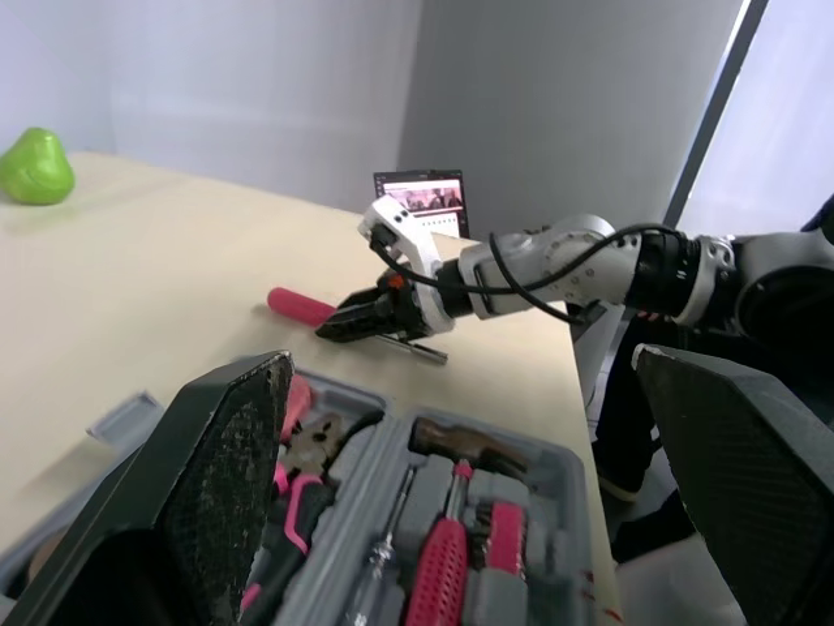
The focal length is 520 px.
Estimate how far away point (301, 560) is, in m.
0.223
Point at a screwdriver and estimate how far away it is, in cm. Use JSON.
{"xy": [381, 573], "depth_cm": 22.8}
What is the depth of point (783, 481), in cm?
6.2
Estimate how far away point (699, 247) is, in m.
0.345
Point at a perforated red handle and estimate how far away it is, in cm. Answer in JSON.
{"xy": [435, 605], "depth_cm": 21.1}
